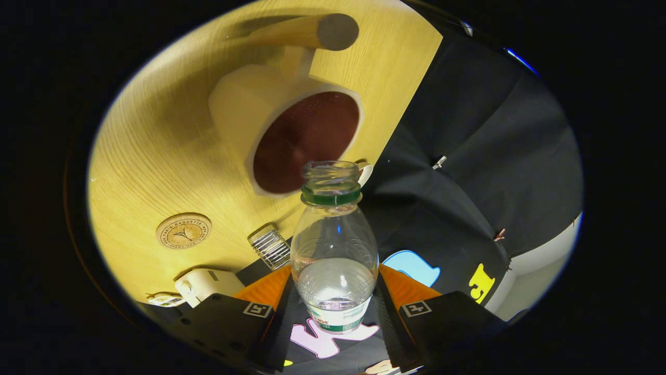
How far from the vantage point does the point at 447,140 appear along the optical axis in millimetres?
742

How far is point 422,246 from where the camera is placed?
694mm

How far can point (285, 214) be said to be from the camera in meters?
0.411

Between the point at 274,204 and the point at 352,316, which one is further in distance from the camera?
the point at 274,204

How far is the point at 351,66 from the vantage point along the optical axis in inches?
6.55

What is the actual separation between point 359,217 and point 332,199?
0.024 metres

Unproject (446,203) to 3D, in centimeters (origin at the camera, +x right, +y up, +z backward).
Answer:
(63.4, -6.0, -85.0)

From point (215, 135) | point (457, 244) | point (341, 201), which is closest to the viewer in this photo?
point (341, 201)

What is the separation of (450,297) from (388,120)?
0.473 meters

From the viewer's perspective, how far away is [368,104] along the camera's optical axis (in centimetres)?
28.5

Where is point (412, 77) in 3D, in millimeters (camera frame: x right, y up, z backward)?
(185, 327, -290)

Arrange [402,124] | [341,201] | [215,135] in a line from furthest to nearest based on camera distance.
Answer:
[402,124], [215,135], [341,201]

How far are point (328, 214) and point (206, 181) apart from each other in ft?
0.556

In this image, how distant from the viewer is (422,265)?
643 millimetres

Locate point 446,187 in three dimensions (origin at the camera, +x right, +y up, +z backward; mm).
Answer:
(649, 49, -870)

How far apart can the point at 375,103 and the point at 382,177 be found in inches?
23.72

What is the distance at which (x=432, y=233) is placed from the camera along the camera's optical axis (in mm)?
739

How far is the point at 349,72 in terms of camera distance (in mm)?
175

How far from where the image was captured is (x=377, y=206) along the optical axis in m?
0.776

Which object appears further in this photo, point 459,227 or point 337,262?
point 459,227

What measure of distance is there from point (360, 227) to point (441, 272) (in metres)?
0.834

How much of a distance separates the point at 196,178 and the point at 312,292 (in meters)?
0.179

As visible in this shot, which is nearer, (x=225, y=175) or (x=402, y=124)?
(x=225, y=175)
